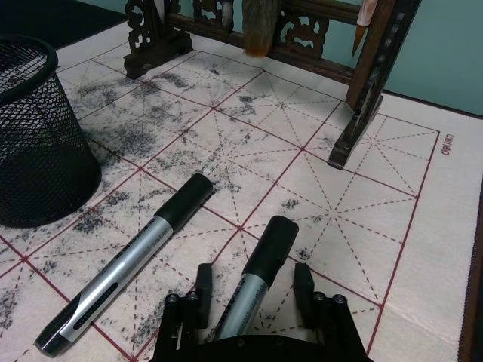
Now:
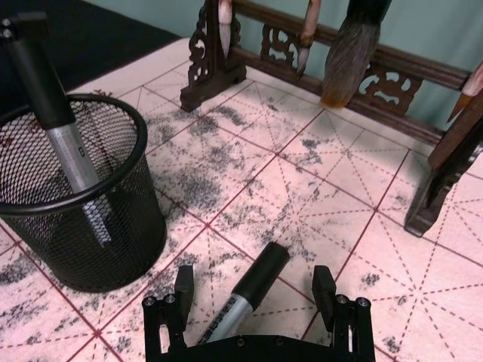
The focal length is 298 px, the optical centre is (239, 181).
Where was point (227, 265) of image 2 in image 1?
[156, 199]
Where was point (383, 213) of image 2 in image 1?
[309, 152]
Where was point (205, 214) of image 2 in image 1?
[139, 159]
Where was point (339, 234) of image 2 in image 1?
[264, 169]
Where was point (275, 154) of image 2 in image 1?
[212, 108]
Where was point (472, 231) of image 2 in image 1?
[389, 162]
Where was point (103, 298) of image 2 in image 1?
[34, 231]
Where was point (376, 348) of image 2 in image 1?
[289, 257]
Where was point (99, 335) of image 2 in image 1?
[26, 261]
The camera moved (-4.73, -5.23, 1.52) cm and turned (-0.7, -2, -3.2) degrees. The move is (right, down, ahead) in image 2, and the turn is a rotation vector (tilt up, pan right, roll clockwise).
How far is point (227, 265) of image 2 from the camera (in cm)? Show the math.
Same point in image 1: (156, 199)
Lens distortion: small
Without the rotation = (156, 199) rotated by (0.7, 2, 3.2) degrees = (166, 191)
Disparity in y = 191 - 265 = -74 px
Pixels from centre = 191 - 181 = 10 px
Depth = (focal length · move down - pixels from centre · move ahead) / disparity = (298 · (-5.23) - 10 · 1.52) / (-74) = (-1558.54 - 15.2) / (-74) = -1573.74 / (-74) = 21.3 cm
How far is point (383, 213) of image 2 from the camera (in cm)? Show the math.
Same point in image 1: (309, 152)
Lens distortion: small
Without the rotation = (309, 152) rotated by (0.7, 2, 3.2) degrees = (322, 152)
Disparity in x = 322 - 383 = -61 px
Pixels from centre = 322 - 239 = 83 px
Depth = (focal length · move right - pixels from centre · move ahead) / disparity = (298 · (-4.73) - 83 · 1.52) / (-61) = (-1409.54 - 126.16) / (-61) = -1535.7 / (-61) = 25.2 cm
